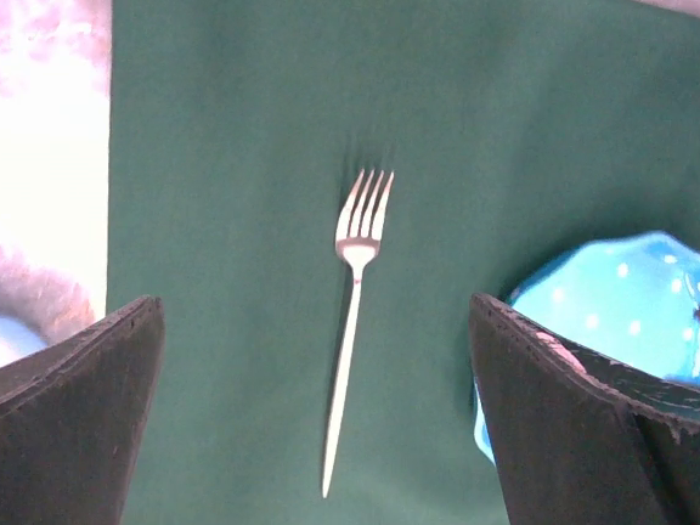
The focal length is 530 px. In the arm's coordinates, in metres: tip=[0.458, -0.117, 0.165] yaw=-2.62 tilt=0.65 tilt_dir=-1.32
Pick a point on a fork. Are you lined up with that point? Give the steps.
Fork: pixel (360, 221)
Going straight down, the gripper lands at: (263, 209)
Offset right in the image ≈ 0.055 m
Offset up in the image ≈ -0.010 m
Image right, in the arm's axes = (cos(yaw), sin(yaw)) = (cos(-2.62), sin(-2.62)) = (-0.867, -0.498)
Image up, in the arm's axes = (-sin(yaw), cos(yaw)) = (0.498, -0.867)
Move = offset right * image right + offset up * image up = 0.055 * (-0.867, -0.498) + (-0.010) * (0.498, -0.867) = (-0.053, -0.019) m
Goal = tip + move = (0.458, -0.117) + (-0.053, -0.019) = (0.405, -0.136) m
Distance to move = sqrt((-0.053)^2 + (-0.019)^2) = 0.056 m
Lined up (within 0.02 m)? 0.056 >= 0.02, so no
